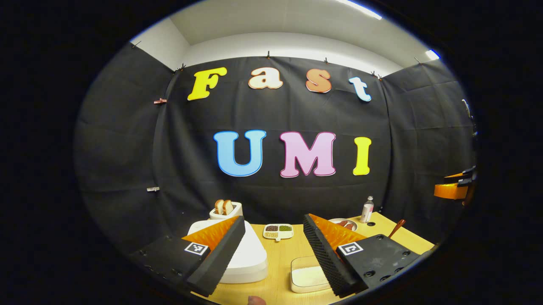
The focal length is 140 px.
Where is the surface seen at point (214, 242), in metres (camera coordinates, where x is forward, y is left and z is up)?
(0.079, 0.045, -0.079)

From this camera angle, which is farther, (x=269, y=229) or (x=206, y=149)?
(x=206, y=149)

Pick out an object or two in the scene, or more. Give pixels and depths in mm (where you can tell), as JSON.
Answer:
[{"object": "spoon", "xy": [397, 228]}, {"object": "toaster", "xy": [234, 212], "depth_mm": 613}, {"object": "cooker", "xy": [250, 258]}, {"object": "plate", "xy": [354, 226], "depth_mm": 567}, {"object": "small bottle", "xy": [367, 209], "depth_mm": 594}, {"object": "clear tray", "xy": [307, 275]}]

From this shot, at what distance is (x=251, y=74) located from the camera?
32.01 inches

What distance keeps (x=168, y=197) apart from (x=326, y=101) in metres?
1.372

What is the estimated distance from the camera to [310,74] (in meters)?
0.794

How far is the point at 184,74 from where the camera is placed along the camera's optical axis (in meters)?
0.794

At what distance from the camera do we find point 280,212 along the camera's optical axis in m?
0.799

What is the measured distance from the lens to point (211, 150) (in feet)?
2.644

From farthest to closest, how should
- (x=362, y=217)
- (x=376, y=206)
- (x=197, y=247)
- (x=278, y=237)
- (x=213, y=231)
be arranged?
(x=376, y=206), (x=362, y=217), (x=278, y=237), (x=213, y=231), (x=197, y=247)

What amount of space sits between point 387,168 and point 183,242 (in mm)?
1175

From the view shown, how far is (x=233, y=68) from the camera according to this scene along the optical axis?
2.665 feet

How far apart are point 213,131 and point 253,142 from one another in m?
0.278

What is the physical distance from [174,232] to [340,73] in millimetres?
1960

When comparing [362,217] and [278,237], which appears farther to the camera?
[362,217]

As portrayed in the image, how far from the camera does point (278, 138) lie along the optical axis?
0.805 m

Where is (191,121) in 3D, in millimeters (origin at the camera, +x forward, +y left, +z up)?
(798, 562, 266)

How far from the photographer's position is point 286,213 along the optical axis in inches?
31.36
